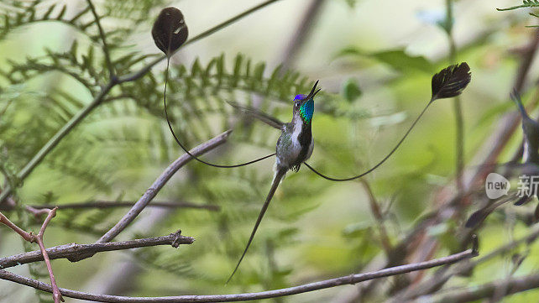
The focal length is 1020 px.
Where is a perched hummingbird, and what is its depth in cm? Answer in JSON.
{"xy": [290, 151], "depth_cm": 42.9}
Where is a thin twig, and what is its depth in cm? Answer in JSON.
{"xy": [160, 184], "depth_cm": 45.2}
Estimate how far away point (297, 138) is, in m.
0.43
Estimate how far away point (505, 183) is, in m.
0.52
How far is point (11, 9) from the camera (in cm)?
58.4
